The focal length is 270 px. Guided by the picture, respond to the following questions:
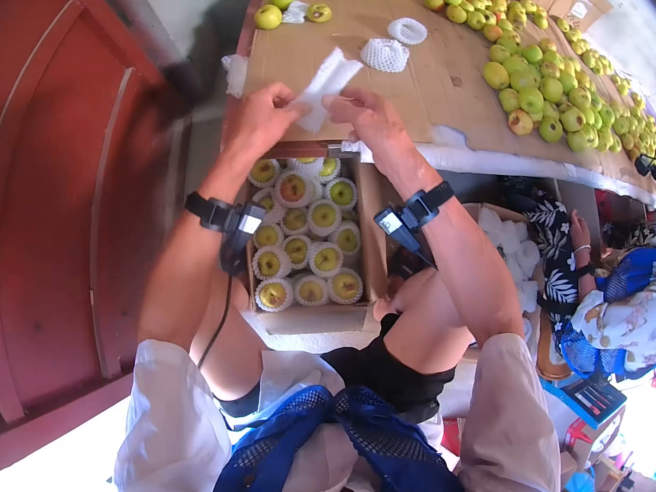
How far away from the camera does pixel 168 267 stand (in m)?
0.257

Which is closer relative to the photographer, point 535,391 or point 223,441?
point 535,391

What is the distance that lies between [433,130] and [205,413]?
0.575 m

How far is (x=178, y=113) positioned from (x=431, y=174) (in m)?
0.966

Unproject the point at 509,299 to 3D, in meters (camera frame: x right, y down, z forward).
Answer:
(0.218, 0.062, 0.270)

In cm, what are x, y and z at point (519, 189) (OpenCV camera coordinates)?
(55.3, -16.5, 63.3)

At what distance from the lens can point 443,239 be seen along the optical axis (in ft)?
0.976

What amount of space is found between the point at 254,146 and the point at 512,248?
0.693 meters

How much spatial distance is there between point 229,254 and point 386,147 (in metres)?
0.644

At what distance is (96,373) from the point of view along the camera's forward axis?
0.386 m

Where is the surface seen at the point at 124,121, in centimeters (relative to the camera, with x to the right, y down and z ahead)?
(-50.8, -32.1, 48.9)

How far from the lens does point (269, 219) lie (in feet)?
2.024

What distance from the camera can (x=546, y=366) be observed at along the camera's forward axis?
0.593 meters

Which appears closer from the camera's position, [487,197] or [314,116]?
[314,116]

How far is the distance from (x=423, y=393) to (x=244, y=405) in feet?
1.064

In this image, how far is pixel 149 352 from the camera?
238 mm

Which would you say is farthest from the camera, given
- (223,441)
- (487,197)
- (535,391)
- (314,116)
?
(487,197)

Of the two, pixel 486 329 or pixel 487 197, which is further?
pixel 487 197

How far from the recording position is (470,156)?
1.456 feet

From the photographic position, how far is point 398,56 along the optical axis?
0.433 m

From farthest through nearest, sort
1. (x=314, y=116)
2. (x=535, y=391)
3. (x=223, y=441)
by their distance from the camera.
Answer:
(x=314, y=116)
(x=223, y=441)
(x=535, y=391)

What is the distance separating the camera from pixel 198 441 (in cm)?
20.7

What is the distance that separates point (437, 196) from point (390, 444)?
0.942 ft
